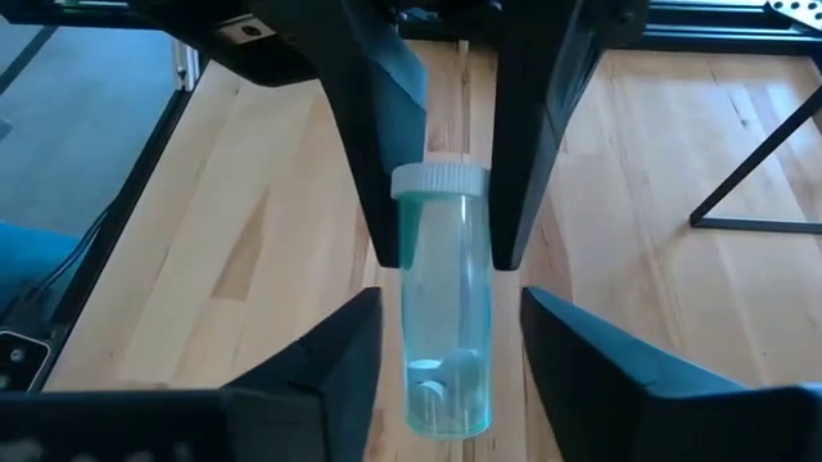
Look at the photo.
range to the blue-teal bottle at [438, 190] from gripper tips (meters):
0.031
